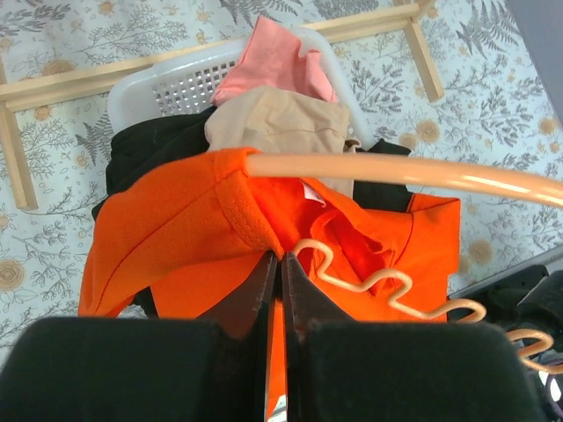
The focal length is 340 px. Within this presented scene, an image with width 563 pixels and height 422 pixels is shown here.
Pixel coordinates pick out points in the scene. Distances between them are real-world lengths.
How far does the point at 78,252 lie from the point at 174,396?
0.473m

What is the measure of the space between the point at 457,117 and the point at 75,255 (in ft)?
1.961

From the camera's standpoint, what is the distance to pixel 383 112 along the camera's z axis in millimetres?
528

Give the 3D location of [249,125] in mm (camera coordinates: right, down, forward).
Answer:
(-36, -95, 358)

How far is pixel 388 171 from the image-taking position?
0.106 metres

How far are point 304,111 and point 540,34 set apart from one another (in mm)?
513

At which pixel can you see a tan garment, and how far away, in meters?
(281, 123), 0.378 meters

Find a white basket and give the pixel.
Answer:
(166, 83)

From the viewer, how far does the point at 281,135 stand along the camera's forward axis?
1.232 ft

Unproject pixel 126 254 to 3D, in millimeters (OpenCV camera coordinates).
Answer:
(-68, 17, 147)

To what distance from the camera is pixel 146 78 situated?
1.203 ft

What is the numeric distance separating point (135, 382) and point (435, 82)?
0.599m

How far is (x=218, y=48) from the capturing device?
0.384m

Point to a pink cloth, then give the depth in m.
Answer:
[276,61], 0.419 m

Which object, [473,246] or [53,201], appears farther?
[473,246]

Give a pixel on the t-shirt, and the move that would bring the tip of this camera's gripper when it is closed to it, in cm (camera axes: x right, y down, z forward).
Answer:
[166,228], offset (-4.4, -1.3, -0.8)

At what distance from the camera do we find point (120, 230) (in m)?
0.146

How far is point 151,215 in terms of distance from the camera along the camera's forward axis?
0.466 feet

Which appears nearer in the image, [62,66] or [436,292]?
[436,292]

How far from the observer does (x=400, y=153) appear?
38.3 cm

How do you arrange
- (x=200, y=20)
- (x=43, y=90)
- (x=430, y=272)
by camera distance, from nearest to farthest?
(x=430, y=272) < (x=43, y=90) < (x=200, y=20)
